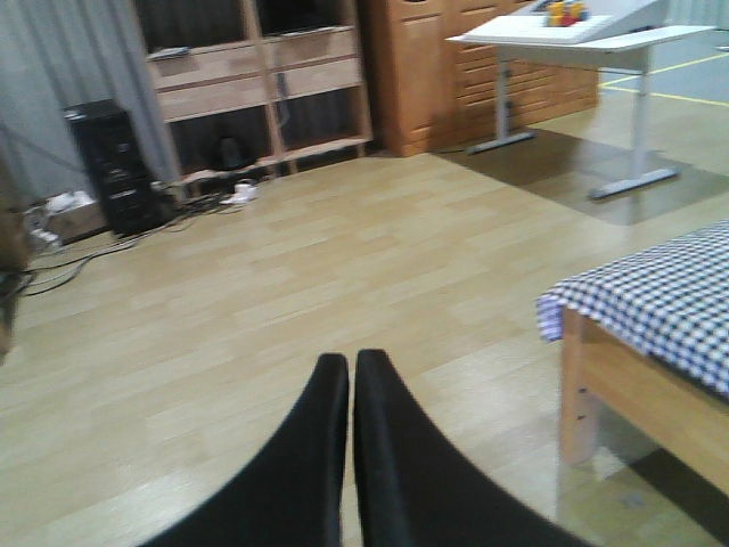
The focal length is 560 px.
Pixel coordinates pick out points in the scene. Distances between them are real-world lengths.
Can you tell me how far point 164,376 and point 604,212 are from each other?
6.006 ft

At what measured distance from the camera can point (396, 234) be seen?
2429 millimetres

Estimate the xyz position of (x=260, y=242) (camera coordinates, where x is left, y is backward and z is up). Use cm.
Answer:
(41.1, -253.2, 3.4)

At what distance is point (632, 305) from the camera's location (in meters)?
0.915

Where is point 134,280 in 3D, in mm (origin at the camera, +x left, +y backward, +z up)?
(889, -2324, -128)

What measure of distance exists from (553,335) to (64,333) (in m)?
1.682

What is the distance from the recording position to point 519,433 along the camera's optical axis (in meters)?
1.324

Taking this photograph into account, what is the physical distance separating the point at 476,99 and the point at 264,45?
1338mm

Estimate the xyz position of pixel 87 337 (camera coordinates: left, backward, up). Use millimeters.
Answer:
(913, -1961, -304)

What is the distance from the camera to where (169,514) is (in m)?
1.242

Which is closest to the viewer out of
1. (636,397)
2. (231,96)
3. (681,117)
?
(636,397)

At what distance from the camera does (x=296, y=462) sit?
0.252 feet

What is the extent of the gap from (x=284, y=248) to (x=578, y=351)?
5.063 feet

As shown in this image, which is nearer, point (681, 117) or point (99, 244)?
point (99, 244)

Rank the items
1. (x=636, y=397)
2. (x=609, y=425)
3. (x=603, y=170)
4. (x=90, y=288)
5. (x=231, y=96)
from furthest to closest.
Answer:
(x=231, y=96) > (x=603, y=170) > (x=90, y=288) > (x=609, y=425) > (x=636, y=397)

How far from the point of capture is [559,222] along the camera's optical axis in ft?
7.642

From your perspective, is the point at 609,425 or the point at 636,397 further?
the point at 609,425

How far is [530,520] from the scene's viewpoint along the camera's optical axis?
0.205 ft

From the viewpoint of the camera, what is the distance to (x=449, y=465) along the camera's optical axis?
7.6 centimetres

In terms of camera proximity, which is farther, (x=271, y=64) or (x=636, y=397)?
(x=271, y=64)

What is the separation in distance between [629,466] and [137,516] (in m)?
1.062

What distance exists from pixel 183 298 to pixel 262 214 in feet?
2.697

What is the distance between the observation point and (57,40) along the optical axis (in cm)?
298.4
